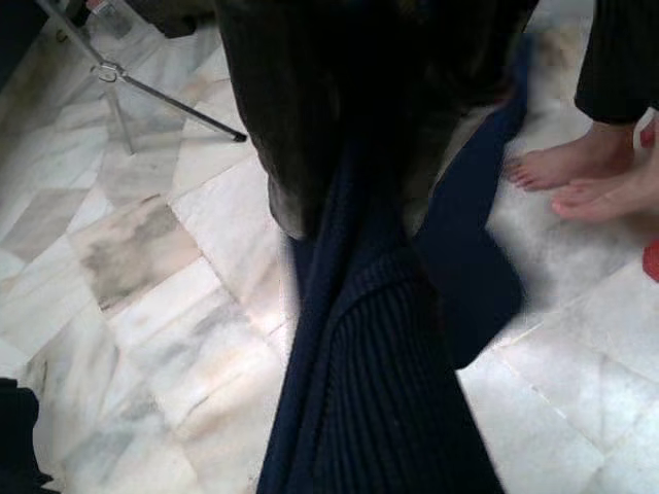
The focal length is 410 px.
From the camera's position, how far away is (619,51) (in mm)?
522

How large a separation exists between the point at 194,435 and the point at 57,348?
46.7cm

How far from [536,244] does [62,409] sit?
1.09 m

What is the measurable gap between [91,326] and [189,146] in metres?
0.55

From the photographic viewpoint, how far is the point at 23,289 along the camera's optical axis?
3.721 feet

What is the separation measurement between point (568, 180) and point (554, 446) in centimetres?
47.1

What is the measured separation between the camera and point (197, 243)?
1.03 meters

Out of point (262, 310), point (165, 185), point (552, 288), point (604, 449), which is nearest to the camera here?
point (604, 449)

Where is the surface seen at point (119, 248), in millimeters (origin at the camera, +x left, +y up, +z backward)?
(564, 12, -1096)

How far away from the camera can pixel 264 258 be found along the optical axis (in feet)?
3.14

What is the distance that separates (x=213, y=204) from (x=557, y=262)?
0.80 meters

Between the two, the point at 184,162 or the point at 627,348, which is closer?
the point at 627,348

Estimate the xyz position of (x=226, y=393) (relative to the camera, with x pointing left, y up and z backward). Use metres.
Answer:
(0.216, -0.290, -0.846)

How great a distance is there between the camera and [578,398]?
0.65 metres

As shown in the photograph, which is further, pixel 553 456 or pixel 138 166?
pixel 138 166

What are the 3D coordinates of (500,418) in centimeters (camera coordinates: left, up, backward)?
(-28.2, -27.4, -67.7)

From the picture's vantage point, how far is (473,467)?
0.06 metres

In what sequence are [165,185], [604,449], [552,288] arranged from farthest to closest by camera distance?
[165,185]
[552,288]
[604,449]

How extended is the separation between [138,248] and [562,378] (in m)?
1.00

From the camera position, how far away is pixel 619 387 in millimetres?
643

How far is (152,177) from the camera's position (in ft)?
3.86

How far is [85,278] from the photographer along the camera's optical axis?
1.09 meters

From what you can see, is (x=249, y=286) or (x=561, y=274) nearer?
(x=561, y=274)
